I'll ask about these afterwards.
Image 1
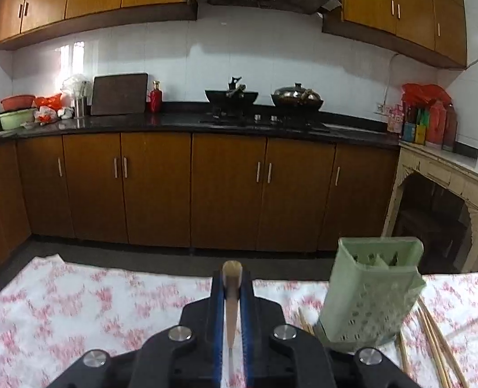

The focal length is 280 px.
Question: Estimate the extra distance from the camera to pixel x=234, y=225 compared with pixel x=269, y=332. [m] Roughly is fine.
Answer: Looks like 1.5 meters.

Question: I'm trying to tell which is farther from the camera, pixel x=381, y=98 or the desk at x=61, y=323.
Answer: Pixel x=381, y=98 is the more distant one.

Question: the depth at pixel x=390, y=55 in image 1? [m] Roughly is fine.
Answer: It's 1.7 meters away.

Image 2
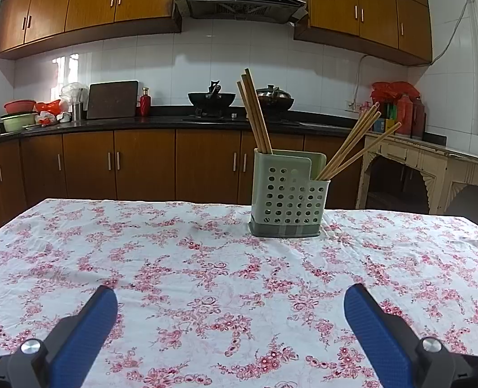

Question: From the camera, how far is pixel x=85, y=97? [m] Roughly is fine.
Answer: Somewhere near 1.9 meters.

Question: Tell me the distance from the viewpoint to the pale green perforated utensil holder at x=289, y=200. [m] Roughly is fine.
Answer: It's about 0.5 meters away.

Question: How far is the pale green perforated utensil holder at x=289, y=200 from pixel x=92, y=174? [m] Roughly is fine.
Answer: About 1.5 meters apart.

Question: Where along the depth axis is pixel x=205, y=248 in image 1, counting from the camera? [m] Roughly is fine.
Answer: Around 1.6 meters.

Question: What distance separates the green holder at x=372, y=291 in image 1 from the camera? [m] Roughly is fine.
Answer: Estimated at 0.3 meters.

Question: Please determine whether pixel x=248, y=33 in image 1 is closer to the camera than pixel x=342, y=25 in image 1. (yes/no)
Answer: No.

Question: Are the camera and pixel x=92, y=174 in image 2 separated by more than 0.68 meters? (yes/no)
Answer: Yes.

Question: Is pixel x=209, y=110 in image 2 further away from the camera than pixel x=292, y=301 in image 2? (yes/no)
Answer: Yes.

